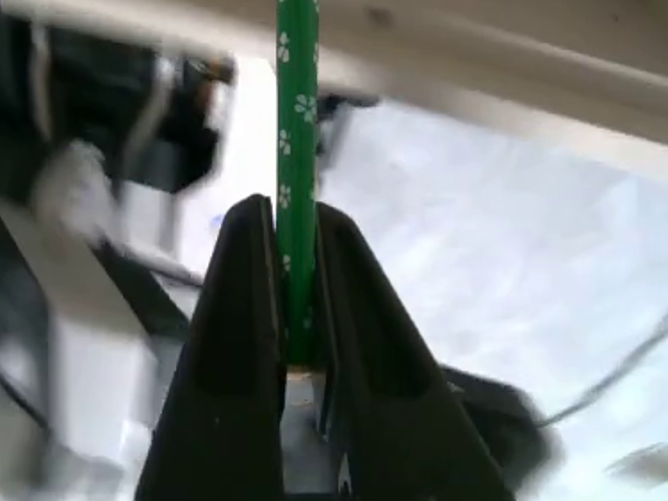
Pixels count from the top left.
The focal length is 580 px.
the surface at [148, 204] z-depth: 824 mm
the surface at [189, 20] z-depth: 256 mm
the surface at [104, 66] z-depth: 658 mm
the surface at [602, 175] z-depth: 933 mm
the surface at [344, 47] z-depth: 273 mm
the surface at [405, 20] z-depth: 287 mm
